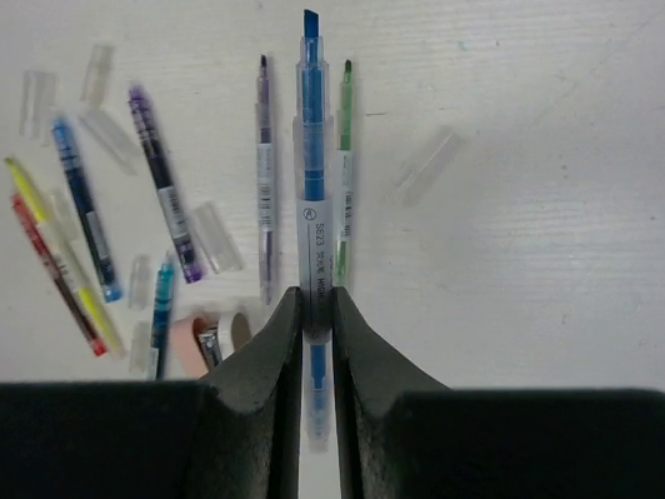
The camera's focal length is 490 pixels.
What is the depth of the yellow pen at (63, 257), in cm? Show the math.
Actual span ≈ 14.5 cm
Endpoints: (9, 158), (119, 357)
Span in pixels = sqrt((119 - 9)^2 + (357 - 158)^2) = 227 px
Depth = focal length * actual span / span in pixels = 490 * 14.5 / 227 = 31.3 cm
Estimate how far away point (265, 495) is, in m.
0.062
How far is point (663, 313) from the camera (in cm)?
24.7
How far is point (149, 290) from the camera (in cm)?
30.8
